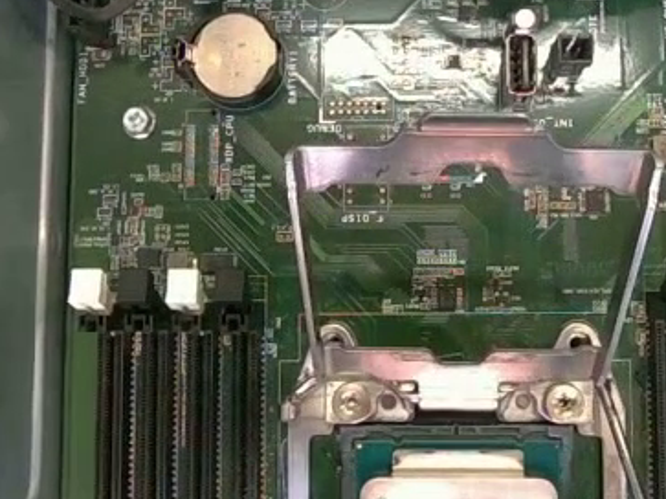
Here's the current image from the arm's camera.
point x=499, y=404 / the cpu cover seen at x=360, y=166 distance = 6.1 centimetres
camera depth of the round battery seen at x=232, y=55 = 17.0 centimetres
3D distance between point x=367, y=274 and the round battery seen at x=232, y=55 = 5.9 centimetres
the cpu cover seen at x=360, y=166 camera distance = 16.4 centimetres
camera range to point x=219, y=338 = 16.7 centimetres
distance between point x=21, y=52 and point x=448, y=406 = 12.0 centimetres
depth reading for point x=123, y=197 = 17.6 centimetres
